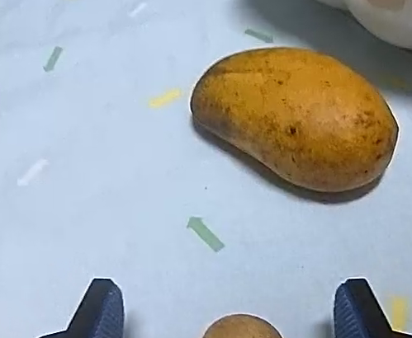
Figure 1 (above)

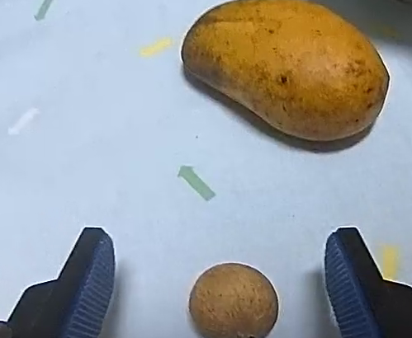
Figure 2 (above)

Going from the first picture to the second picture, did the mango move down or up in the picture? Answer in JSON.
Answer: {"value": "up"}
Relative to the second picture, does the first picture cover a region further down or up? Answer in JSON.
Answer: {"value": "up"}
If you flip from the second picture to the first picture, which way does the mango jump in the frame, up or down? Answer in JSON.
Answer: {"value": "down"}
